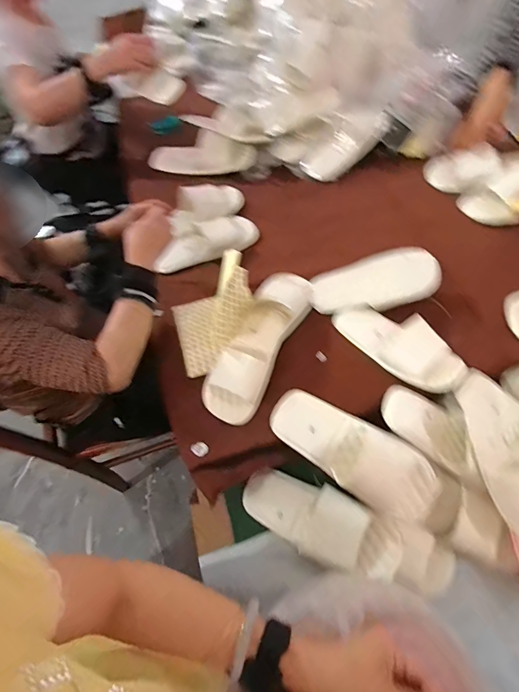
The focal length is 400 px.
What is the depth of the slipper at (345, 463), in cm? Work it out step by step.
Opposite edges: (276, 404), (435, 501)
Physical size across the line of sight: about 30.3 cm
Size in pixels = sqrt((435 - 276)^2 + (501 - 404)^2) = 186 px
Distance from the camera = focal length * physical size / size in pixels = 400 * 30.3 / 186 = 65.2 cm
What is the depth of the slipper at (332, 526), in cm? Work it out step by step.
Opposite edges: (248, 481), (398, 567)
Physical size across the line of sight: about 29.0 cm
Size in pixels = sqrt((398 - 248)^2 + (567 - 481)^2) = 173 px
Distance from the camera = focal length * physical size / size in pixels = 400 * 29.0 / 173 = 67.1 cm
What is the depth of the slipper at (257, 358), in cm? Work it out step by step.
Opposite edges: (295, 274), (218, 419)
Physical size across the line of sight: about 31.5 cm
Size in pixels = sqrt((295 - 218)^2 + (419 - 274)^2) = 164 px
Distance from the camera = focal length * physical size / size in pixels = 400 * 31.5 / 164 = 76.8 cm
